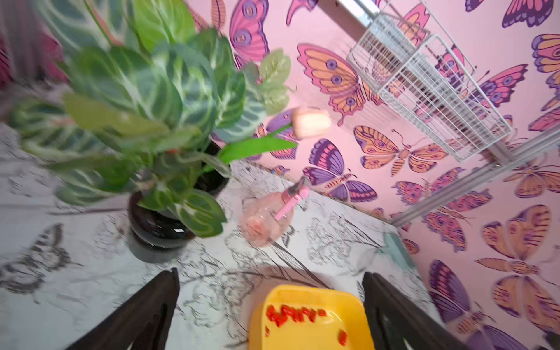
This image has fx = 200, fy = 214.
how far do the fingers have to go forward to get to the shallow yellow plastic storage box at pixel (308,336)
[cm] Tell me briefly.
Answer:
Approximately 12.6 cm.
Move the jaws to point at the shallow yellow plastic storage box at pixel (308,336): how far each way (cm)? Tell me briefly.
Answer:
6.6 cm right and 31.4 cm down.
